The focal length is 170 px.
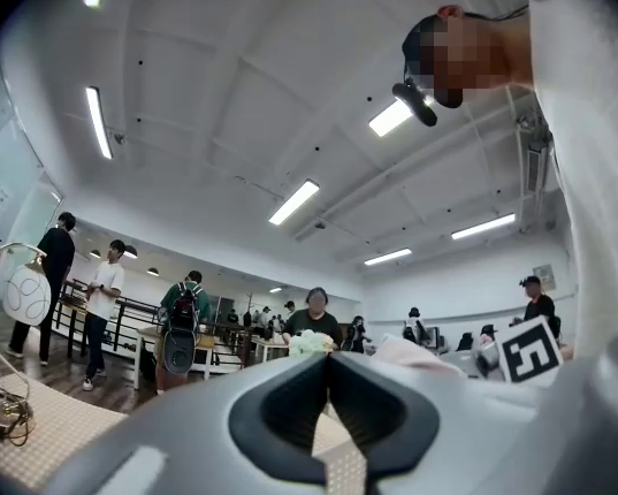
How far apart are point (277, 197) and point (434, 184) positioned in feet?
8.495

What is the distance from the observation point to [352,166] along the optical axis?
2.637 metres

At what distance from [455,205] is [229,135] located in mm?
4119

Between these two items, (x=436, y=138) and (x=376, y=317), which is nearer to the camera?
(x=436, y=138)

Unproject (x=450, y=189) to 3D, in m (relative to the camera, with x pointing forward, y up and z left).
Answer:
(2.427, 1.069, -2.415)

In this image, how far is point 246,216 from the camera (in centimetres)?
392.2

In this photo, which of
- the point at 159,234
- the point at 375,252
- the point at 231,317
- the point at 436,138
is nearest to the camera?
the point at 436,138

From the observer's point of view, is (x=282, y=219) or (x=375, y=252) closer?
(x=282, y=219)

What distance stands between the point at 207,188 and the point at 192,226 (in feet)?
3.032

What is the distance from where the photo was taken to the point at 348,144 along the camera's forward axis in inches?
92.18

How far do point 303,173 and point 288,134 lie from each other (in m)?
0.704

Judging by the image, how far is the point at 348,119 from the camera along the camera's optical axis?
6.564 ft

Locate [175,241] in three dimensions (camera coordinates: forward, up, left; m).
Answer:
(2.924, 0.169, 2.558)

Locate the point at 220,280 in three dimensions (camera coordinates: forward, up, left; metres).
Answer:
(6.162, -1.193, 3.373)

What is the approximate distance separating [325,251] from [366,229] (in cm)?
147.0

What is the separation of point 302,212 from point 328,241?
122.0 centimetres

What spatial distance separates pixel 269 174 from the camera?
3.083m

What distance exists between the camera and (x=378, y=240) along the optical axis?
4.113 m

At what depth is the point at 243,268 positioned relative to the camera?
353.4 centimetres

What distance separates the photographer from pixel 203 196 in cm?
346.7

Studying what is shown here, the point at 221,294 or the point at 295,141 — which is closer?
the point at 295,141

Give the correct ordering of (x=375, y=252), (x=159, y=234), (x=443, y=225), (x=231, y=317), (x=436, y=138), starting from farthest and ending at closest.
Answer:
(x=231, y=317) > (x=375, y=252) > (x=443, y=225) > (x=159, y=234) > (x=436, y=138)

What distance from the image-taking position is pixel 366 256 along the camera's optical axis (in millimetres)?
4696
